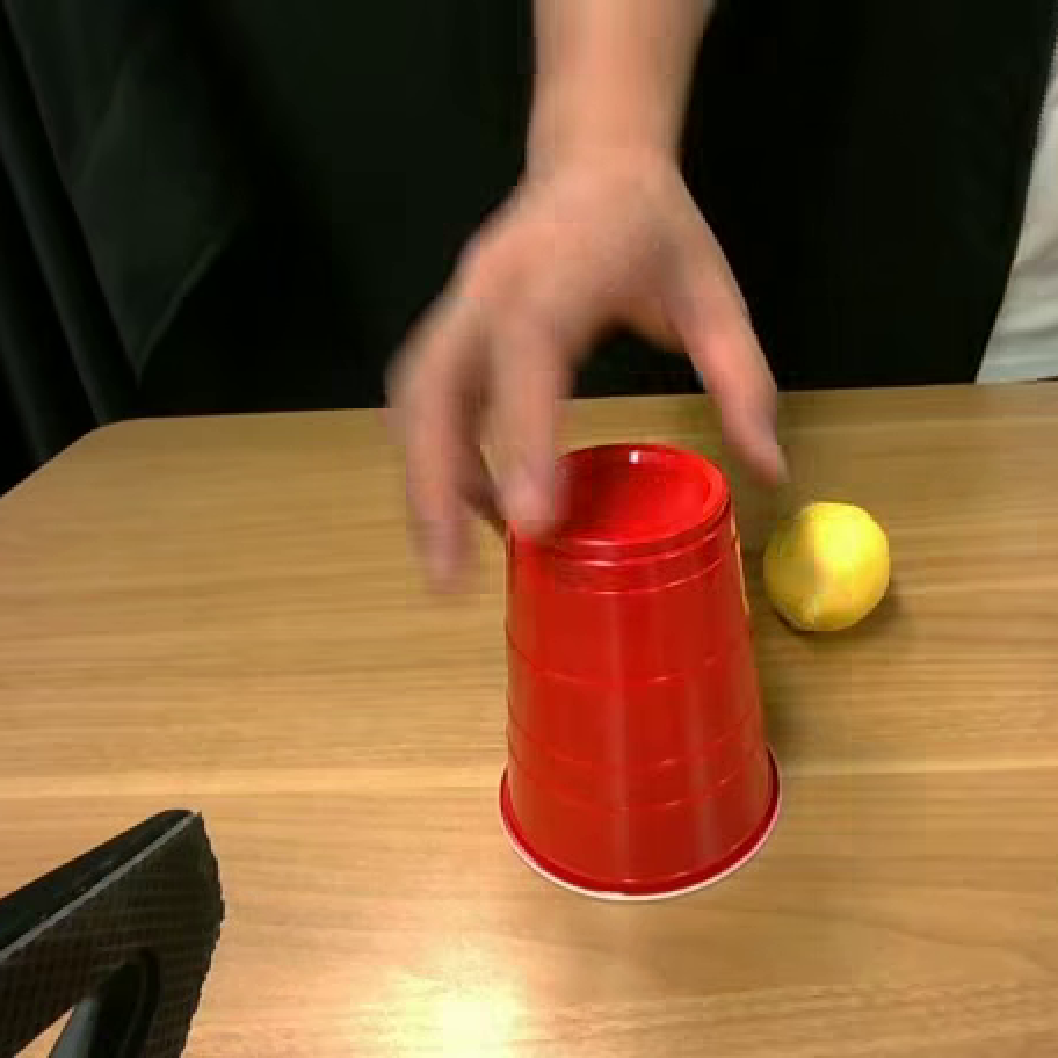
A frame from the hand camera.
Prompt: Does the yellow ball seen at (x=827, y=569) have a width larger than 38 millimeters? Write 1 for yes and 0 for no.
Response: 1

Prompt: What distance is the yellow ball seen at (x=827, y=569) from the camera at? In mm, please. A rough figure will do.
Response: approx. 355 millimeters

